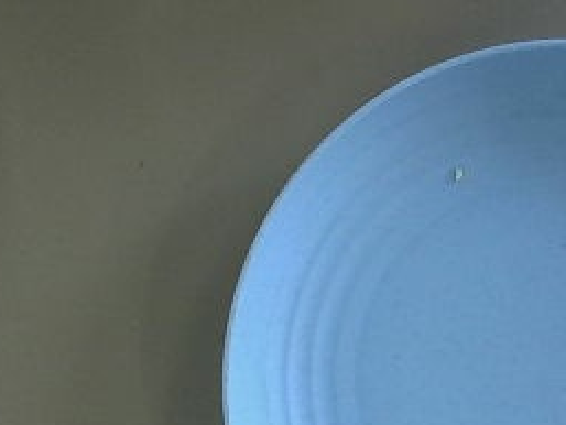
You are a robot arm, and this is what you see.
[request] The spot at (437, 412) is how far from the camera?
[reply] 35.9 cm
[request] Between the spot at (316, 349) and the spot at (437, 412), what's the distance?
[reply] 4.9 cm
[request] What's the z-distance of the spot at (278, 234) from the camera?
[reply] 34.4 cm
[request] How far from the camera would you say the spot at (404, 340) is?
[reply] 36.1 cm
